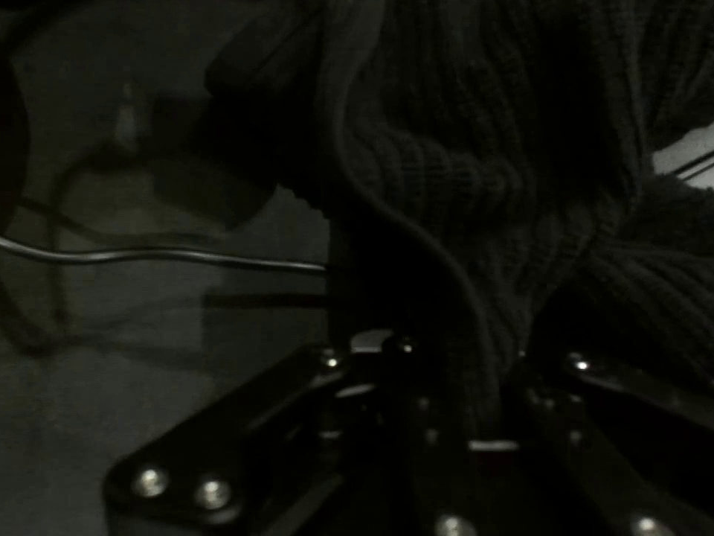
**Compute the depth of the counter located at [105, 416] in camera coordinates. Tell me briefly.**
The counter located at [105, 416] sits 0.216m from the camera.

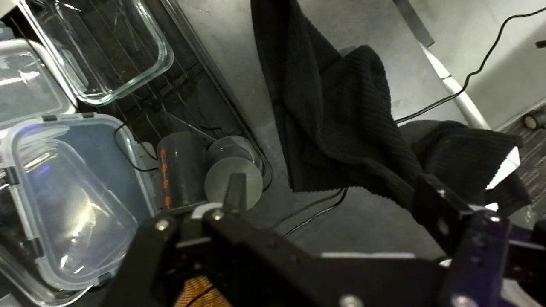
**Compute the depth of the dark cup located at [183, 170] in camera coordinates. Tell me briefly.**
The dark cup located at [183, 170] sits 0.379m from the camera.

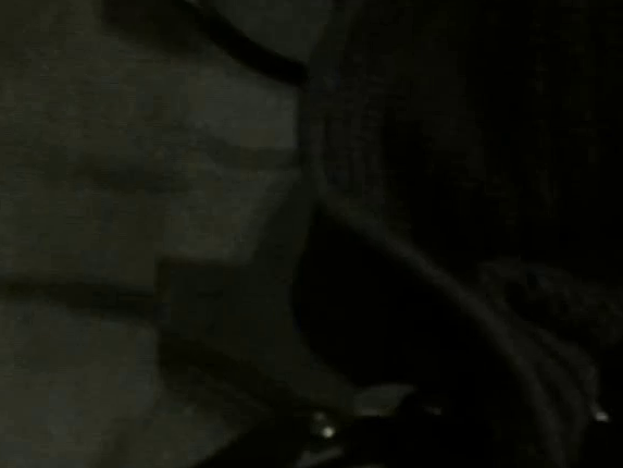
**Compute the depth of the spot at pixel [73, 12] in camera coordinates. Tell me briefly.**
The spot at pixel [73, 12] sits 0.199m from the camera.

